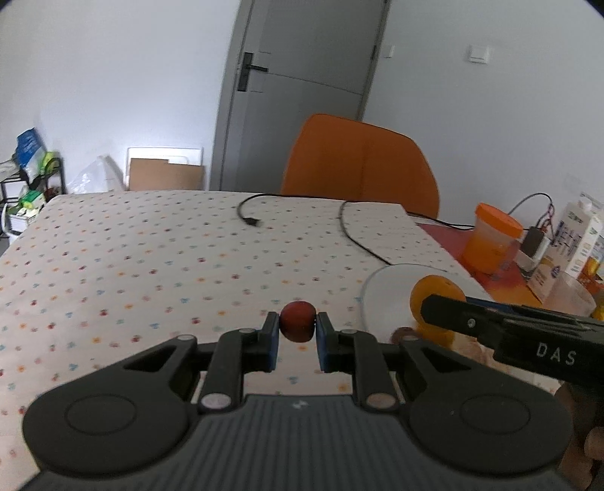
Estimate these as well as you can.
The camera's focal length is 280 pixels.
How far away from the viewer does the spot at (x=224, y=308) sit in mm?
251
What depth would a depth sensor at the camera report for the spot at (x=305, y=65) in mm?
1348
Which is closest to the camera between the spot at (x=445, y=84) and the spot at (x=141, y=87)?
spot at (x=445, y=84)
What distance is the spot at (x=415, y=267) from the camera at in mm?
312
